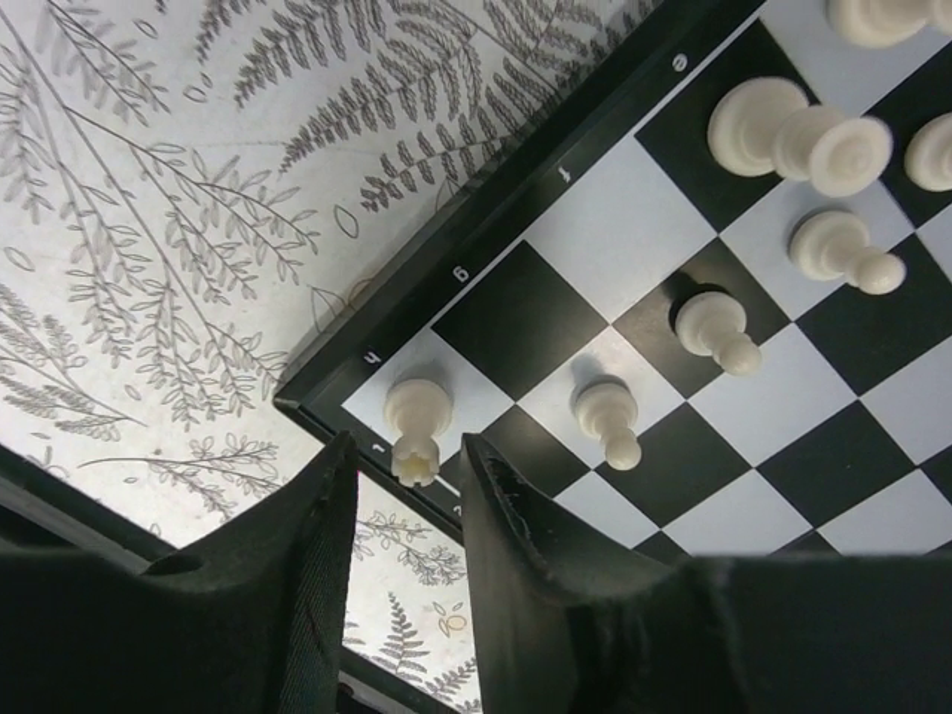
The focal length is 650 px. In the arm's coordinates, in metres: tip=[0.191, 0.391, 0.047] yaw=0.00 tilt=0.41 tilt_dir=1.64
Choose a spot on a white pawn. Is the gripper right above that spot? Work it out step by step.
White pawn: at (418, 405)
Where the gripper would land: (412, 414)
Gap right in the image ≈ 0.002 m
Gap up in the image ≈ 0.001 m
Image right, in the arm's axes = (cos(yaw), sin(yaw)) = (cos(0.00), sin(0.00)) = (1.000, 0.000)
Image up, in the arm's axes = (-sin(yaw), cos(yaw)) = (0.000, 1.000)
Move = gap right × image right + gap up × image up = 0.002 × (1.000, 0.000) + 0.001 × (0.000, 1.000) = (0.002, 0.001) m
Target = tip + move = (0.191, 0.391) + (0.002, 0.001) = (0.193, 0.392) m
Length of the move = √(0.002² + 0.001²) = 0.002 m
Lined up (within 0.02 m)? 0.002 < 0.02, so yes
